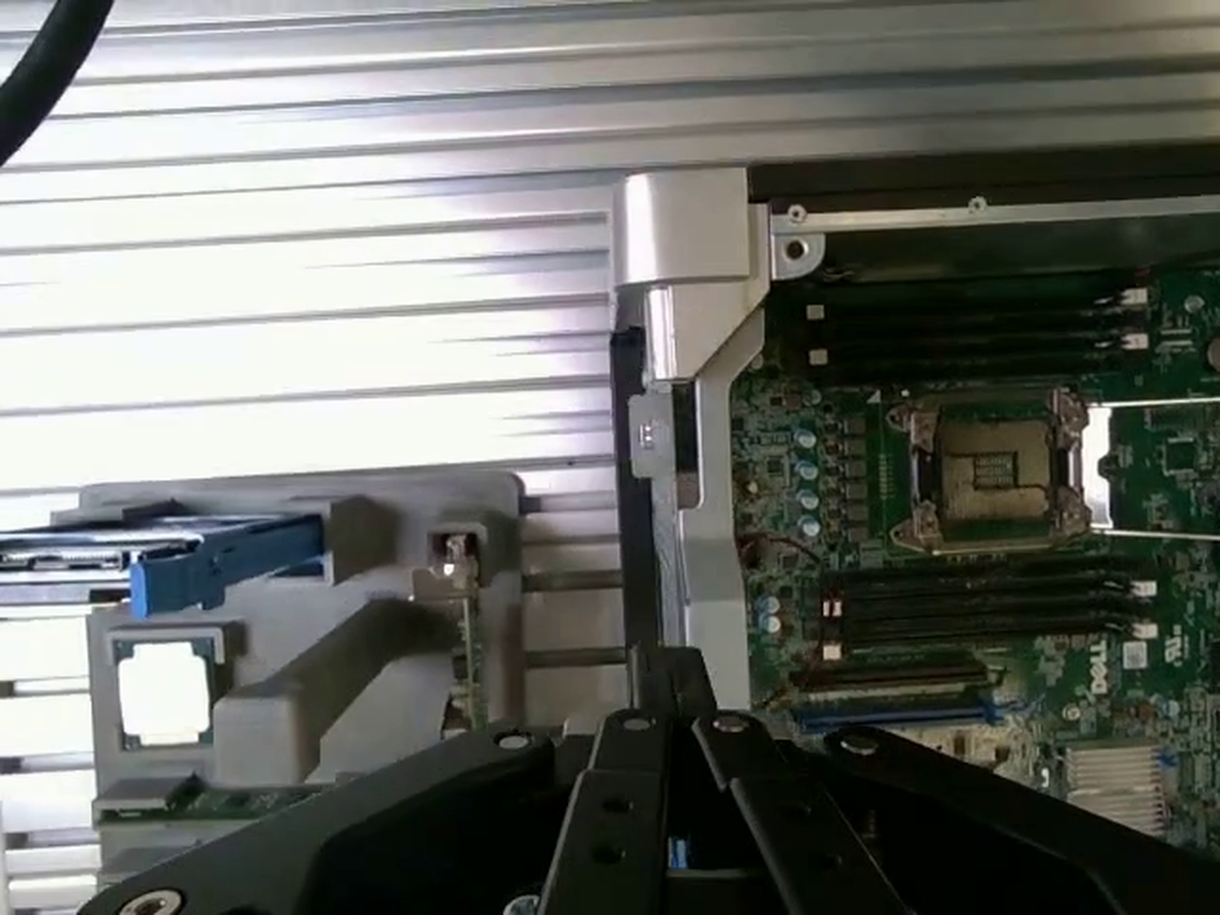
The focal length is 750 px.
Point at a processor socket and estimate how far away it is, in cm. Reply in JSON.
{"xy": [997, 475], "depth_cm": 35.5}
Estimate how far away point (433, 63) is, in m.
0.363
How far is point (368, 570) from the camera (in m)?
0.372
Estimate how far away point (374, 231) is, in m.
0.369
